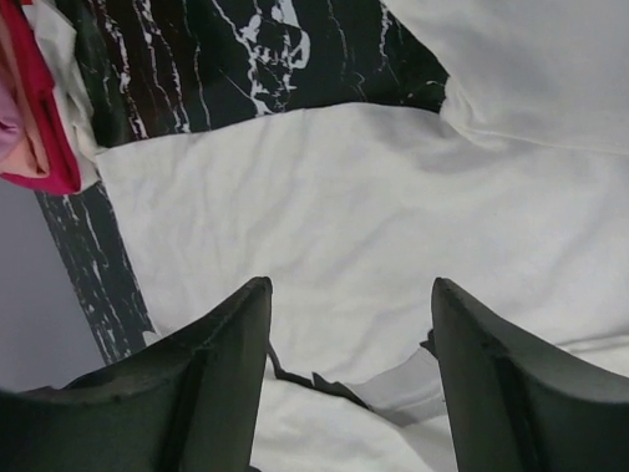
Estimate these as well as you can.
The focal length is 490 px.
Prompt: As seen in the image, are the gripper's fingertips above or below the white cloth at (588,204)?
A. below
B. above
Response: A.

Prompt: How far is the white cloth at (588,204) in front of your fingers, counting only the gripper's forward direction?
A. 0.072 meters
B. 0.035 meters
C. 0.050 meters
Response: C.

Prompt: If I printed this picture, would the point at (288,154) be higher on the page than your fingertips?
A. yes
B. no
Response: A.

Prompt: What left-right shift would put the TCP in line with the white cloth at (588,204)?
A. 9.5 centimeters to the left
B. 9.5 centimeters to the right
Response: B.

